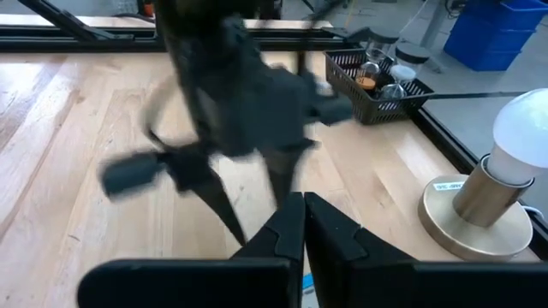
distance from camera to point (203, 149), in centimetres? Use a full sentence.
Looking through the camera, point (203, 149) is about 18.8 cm away.
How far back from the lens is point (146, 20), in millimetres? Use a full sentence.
Relative to the camera, point (146, 20) sits at a depth of 582 mm.
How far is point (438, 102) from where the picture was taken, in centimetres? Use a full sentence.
Relative to the camera, point (438, 102) sits at a depth of 214.7 cm.
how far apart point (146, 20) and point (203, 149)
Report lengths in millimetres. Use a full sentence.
Between point (146, 20) and point (203, 149), the distance is 532 mm.
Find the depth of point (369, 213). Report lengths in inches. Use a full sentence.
In camera coordinates, point (369, 213) has a depth of 11.7 in.
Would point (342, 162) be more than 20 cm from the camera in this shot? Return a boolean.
True
